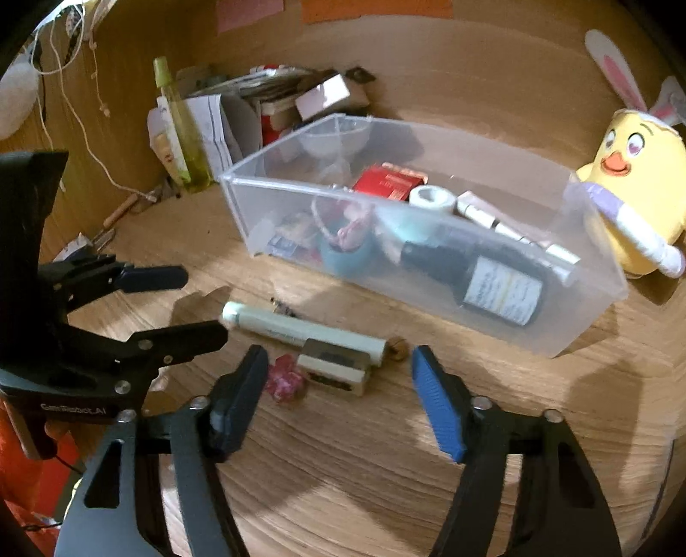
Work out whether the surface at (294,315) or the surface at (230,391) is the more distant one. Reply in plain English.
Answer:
The surface at (294,315) sits farther back.
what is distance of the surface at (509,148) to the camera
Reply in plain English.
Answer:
Approximately 0.178 m.
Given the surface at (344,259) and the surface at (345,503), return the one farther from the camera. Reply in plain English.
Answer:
It would be the surface at (344,259).
